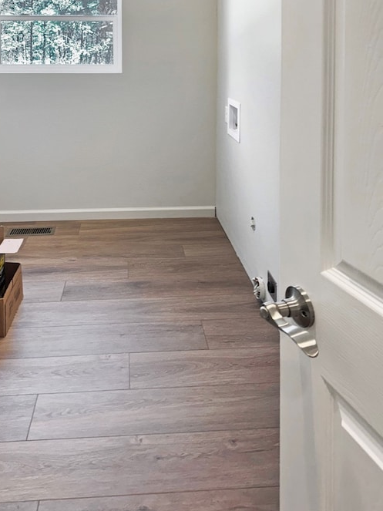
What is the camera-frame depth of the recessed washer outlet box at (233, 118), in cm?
425.4
